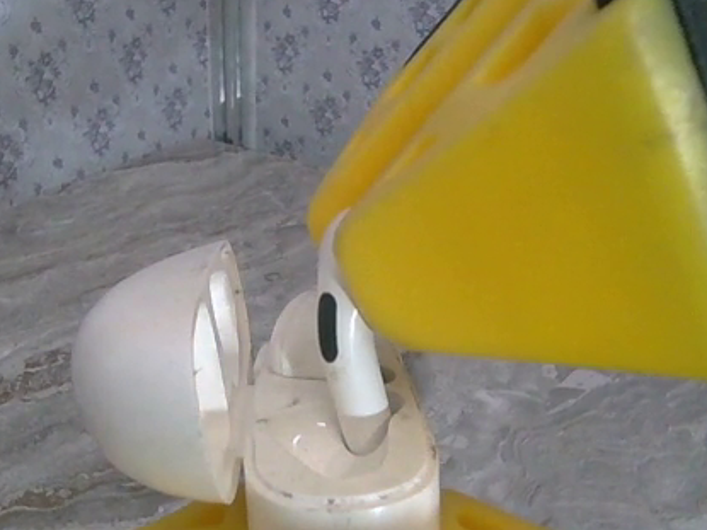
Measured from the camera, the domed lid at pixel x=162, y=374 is 60 mm away.
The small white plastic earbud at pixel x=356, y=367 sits 71 mm from the camera.
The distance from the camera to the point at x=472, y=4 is 97 mm.
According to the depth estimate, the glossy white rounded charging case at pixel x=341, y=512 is 59 mm from the camera.
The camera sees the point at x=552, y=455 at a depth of 361 mm.
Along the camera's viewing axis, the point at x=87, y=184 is 649 mm out.
